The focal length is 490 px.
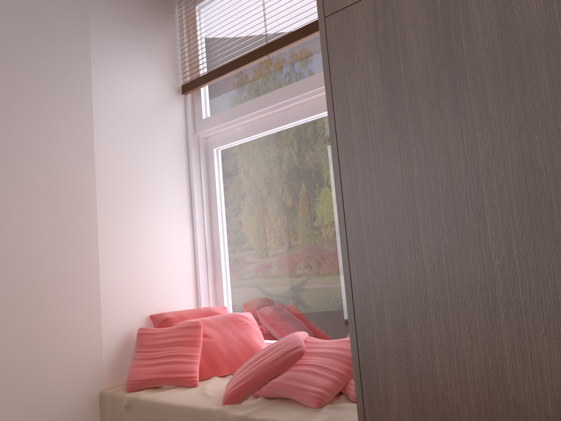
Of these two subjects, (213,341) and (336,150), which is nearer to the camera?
(336,150)

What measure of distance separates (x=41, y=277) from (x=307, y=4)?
1777mm

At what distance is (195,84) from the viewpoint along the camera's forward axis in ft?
9.27

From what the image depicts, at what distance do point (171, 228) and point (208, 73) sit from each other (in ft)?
2.97

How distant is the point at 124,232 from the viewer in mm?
2502

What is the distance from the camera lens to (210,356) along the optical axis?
231cm

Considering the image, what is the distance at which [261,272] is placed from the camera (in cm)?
265

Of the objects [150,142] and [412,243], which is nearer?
[412,243]

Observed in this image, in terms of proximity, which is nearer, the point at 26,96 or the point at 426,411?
the point at 426,411

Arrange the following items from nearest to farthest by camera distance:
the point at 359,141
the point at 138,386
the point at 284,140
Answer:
the point at 359,141 < the point at 138,386 < the point at 284,140

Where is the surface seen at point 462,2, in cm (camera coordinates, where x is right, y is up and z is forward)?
(47, 54, 126)

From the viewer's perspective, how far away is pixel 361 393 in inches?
55.4

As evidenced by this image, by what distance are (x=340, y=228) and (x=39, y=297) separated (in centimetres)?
150

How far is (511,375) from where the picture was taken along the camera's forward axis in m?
1.15

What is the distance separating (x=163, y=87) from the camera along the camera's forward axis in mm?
2832

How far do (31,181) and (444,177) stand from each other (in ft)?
6.10

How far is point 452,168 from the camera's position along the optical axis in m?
1.26

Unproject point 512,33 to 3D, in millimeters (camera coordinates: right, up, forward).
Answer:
(560, 427, 1173)

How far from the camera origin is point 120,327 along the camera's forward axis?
2.41 m

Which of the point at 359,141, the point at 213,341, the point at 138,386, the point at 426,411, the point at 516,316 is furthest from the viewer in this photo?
the point at 213,341

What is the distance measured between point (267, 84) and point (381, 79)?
1.28 meters

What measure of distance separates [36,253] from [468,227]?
1.88 meters

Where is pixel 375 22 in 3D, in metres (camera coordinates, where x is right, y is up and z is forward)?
(0.28, 0.55, 1.42)
